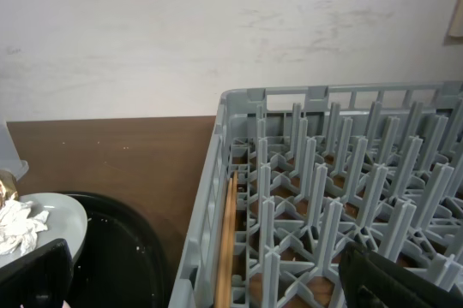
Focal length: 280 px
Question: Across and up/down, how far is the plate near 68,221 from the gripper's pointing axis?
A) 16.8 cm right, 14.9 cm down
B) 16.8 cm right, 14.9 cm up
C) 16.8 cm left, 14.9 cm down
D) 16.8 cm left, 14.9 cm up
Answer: C

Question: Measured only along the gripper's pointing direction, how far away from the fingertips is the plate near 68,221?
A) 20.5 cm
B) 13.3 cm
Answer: A

